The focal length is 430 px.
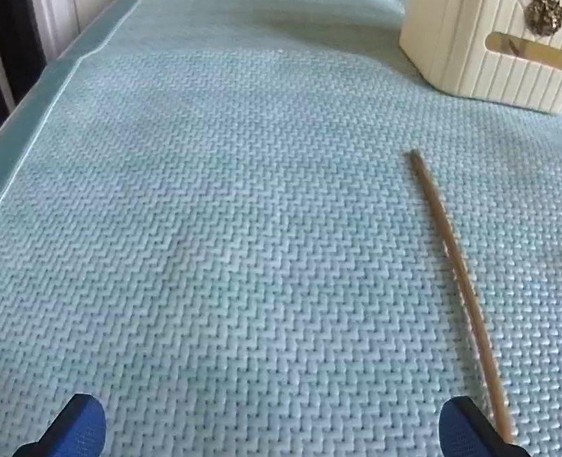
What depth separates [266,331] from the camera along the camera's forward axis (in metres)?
0.172

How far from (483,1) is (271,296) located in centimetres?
27.6

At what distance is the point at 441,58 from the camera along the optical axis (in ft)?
1.059

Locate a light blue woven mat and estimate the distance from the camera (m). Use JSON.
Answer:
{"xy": [203, 236], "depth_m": 0.207}

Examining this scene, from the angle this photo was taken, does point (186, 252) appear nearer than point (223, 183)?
Yes

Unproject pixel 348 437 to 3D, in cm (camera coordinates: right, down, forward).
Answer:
(2.5, 7.5, 14.2)

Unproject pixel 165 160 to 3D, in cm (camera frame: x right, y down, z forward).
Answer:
(-6.9, -4.2, 24.9)

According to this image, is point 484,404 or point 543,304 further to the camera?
point 543,304

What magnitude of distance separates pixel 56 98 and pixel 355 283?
0.276 m

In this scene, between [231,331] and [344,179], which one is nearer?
[231,331]

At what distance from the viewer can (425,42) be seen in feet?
1.122

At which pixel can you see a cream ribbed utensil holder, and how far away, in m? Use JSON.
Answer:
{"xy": [494, 28], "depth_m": 0.286}

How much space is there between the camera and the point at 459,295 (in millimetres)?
189

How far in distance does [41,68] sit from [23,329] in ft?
2.348

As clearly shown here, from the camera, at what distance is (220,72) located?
0.334 m

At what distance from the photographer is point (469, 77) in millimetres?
321

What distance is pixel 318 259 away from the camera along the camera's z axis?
0.662 feet

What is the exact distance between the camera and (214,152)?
0.840ft

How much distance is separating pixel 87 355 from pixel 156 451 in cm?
5.2
